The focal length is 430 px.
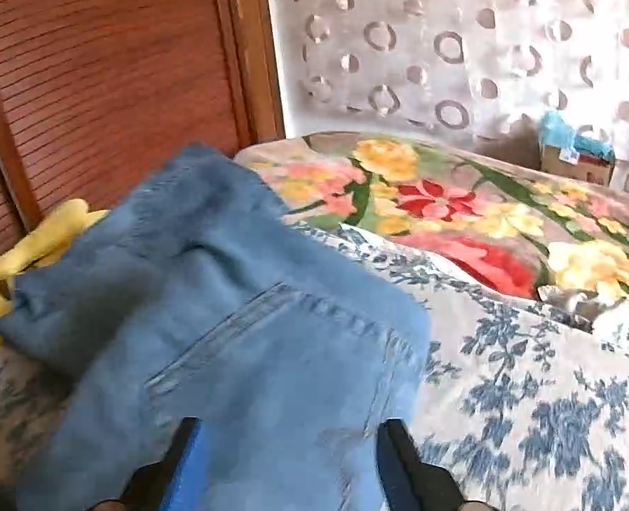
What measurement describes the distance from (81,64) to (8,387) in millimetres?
710

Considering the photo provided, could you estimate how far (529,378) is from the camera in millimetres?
246

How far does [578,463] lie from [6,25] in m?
0.941

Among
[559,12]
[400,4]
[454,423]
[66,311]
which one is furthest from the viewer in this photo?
[400,4]

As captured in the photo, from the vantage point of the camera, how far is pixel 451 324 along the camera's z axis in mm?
293

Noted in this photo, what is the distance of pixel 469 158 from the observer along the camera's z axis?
1.122m

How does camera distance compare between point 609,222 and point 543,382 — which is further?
point 609,222

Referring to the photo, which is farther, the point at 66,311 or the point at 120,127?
the point at 120,127

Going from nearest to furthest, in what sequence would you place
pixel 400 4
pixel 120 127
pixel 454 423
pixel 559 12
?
1. pixel 454 423
2. pixel 120 127
3. pixel 559 12
4. pixel 400 4

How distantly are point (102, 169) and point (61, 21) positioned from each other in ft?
1.095

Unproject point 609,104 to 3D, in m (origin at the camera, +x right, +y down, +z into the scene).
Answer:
(1.092, -0.612, 1.329)

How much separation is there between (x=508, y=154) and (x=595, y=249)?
99.1 centimetres

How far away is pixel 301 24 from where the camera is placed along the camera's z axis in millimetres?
1843

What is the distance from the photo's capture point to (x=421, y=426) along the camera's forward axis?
0.750 feet

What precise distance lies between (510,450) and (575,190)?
100.5cm

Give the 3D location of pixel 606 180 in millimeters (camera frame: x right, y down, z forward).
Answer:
(998, -298, 1281)

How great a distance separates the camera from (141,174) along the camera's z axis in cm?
94.2

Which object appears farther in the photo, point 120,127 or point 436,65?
point 436,65

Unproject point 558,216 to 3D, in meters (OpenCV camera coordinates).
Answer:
(0.534, -0.102, 0.875)

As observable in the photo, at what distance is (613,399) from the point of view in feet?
0.735

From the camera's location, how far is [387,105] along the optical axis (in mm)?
1855

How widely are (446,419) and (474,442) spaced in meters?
0.022

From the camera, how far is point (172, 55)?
3.061ft
